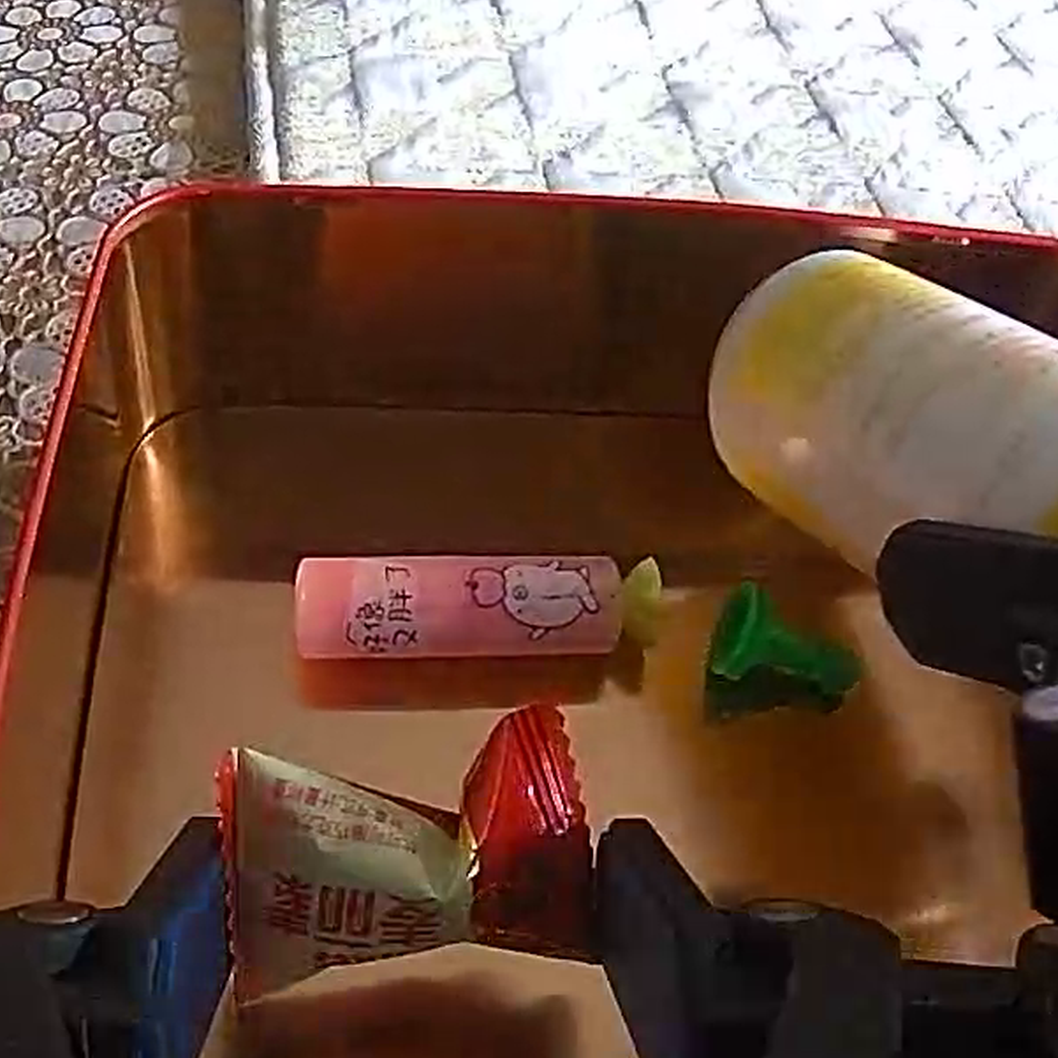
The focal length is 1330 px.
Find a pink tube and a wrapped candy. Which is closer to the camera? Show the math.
Pink tube: pixel (458, 606), depth ≈ 20.7 cm
Wrapped candy: pixel (344, 875), depth ≈ 14.0 cm
Comparison: 14.0 < 20.7
Closer to the camera: wrapped candy
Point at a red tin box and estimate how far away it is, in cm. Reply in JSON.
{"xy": [34, 594], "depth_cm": 16.6}
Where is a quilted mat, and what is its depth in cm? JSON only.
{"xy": [782, 32], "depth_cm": 36.7}
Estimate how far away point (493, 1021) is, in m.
0.18
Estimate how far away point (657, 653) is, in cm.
22.2
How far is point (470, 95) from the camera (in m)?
0.33
